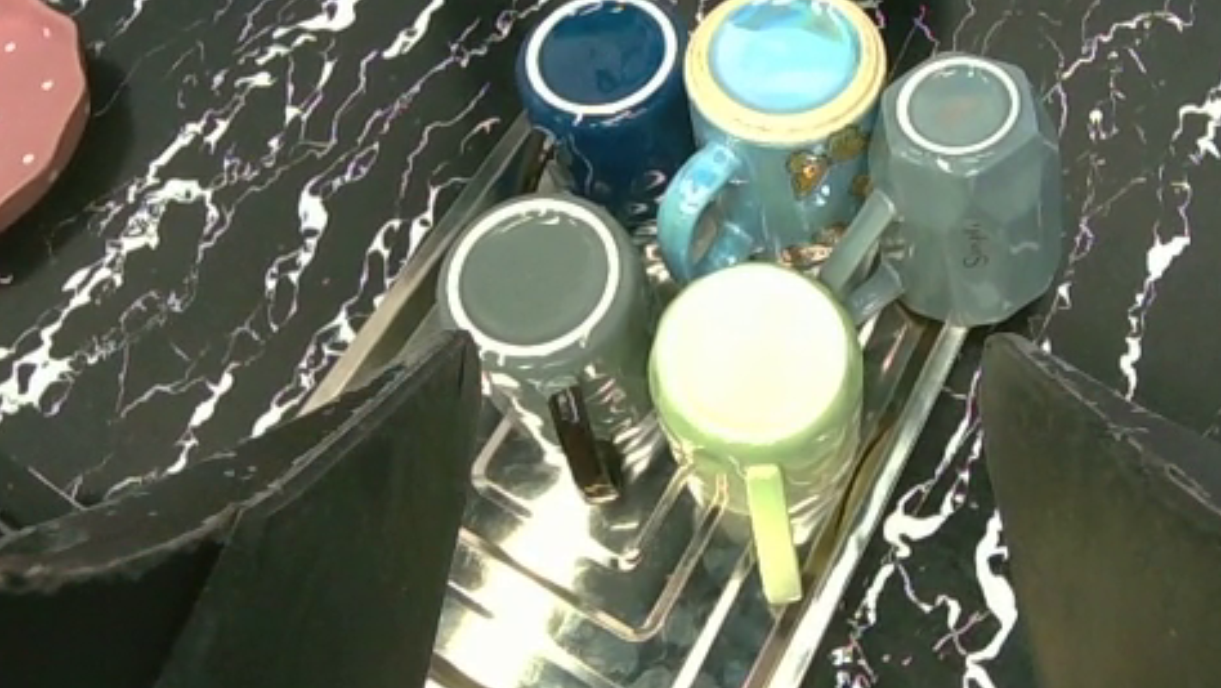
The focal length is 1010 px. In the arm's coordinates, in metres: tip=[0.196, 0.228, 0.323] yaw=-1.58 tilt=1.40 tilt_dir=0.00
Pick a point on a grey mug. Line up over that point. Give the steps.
Grey mug: at (962, 215)
Where the gripper would land: (817, 650)
Error right in the image: about 0.067 m
Error up in the image: about 0.144 m
Image right, in the arm's axes = (cos(yaw), sin(yaw)) = (cos(-1.58), sin(-1.58)) = (-0.009, -1.000)
Image up, in the arm's axes = (-sin(yaw), cos(yaw)) = (1.000, -0.009)
Move = error right * image right + error up * image up = 0.067 * (-0.009, -1.000) + 0.144 * (1.000, -0.009) = (0.143, -0.068) m
Goal = tip + move = (0.196, 0.228) + (0.143, -0.068) = (0.339, 0.160) m
Length of the move = sqrt(0.143^2 + (-0.068)^2) = 0.158 m
Lined up already (within 0.02 m)? 0.158 >= 0.02, so no
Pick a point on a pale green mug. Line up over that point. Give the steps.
Pale green mug: at (756, 359)
Where the gripper would land: (817, 650)
Error right in the image: about -0.015 m
Error up in the image: about 0.091 m
Image right, in the arm's axes = (cos(yaw), sin(yaw)) = (cos(-1.58), sin(-1.58)) = (-0.009, -1.000)
Image up, in the arm's axes = (-sin(yaw), cos(yaw)) = (1.000, -0.009)
Move = error right * image right + error up * image up = -0.015 * (-0.009, -1.000) + 0.091 * (1.000, -0.009) = (0.091, 0.014) m
Goal = tip + move = (0.196, 0.228) + (0.091, 0.014) = (0.287, 0.242) m
Length of the move = sqrt(0.091^2 + 0.014^2) = 0.092 m
Lined up already (within 0.02 m)? 0.092 >= 0.02, so no
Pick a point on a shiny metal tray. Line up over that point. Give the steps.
Shiny metal tray: at (616, 660)
Where the gripper would land: (817, 650)
Error right in the image: about -0.084 m
Error up in the image: about -0.003 m
Image right, in the arm's axes = (cos(yaw), sin(yaw)) = (cos(-1.58), sin(-1.58)) = (-0.009, -1.000)
Image up, in the arm's axes = (-sin(yaw), cos(yaw)) = (1.000, -0.009)
Move = error right * image right + error up * image up = -0.084 * (-0.009, -1.000) + (-0.003) * (1.000, -0.009) = (-0.002, 0.084) m
Goal = tip + move = (0.196, 0.228) + (-0.002, 0.084) = (0.194, 0.312) m
Length of the move = sqrt((-0.002)^2 + 0.084^2) = 0.084 m
Lined up already (within 0.02 m)? 0.084 >= 0.02, so no
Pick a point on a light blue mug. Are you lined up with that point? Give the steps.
Light blue mug: at (784, 68)
Where the gripper would land: (817, 650)
Error right in the image: about 0.001 m
Error up in the image: about 0.206 m
Image right, in the arm's axes = (cos(yaw), sin(yaw)) = (cos(-1.58), sin(-1.58)) = (-0.009, -1.000)
Image up, in the arm's axes = (-sin(yaw), cos(yaw)) = (1.000, -0.009)
Move = error right * image right + error up * image up = 0.001 * (-0.009, -1.000) + 0.206 * (1.000, -0.009) = (0.206, -0.003) m
Goal = tip + move = (0.196, 0.228) + (0.206, -0.003) = (0.402, 0.225) m
Length of the move = sqrt(0.206^2 + (-0.003)^2) = 0.206 m
Lined up (within 0.02 m)? 0.206 >= 0.02, so no
